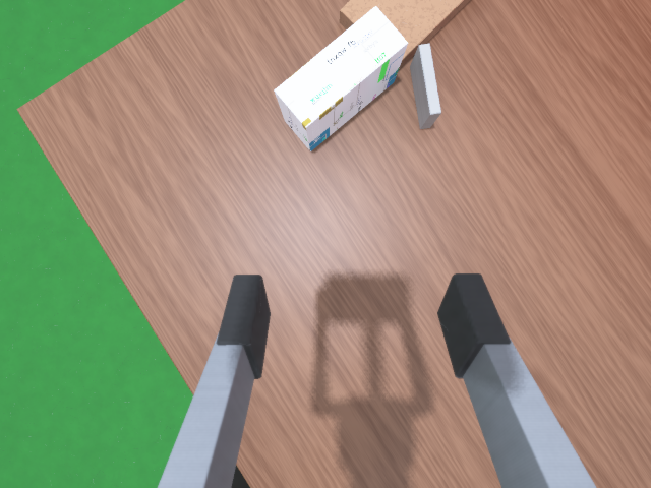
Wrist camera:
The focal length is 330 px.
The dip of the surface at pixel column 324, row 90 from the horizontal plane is 0 degrees.
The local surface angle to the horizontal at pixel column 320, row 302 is 0 degrees.
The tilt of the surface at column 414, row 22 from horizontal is 0 degrees.
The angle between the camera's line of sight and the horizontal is 88 degrees.
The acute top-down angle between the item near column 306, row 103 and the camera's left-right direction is 40 degrees.
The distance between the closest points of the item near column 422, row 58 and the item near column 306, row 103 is 0.02 metres.
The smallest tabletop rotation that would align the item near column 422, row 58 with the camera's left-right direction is 81 degrees.
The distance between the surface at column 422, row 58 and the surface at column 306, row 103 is 0.13 metres.
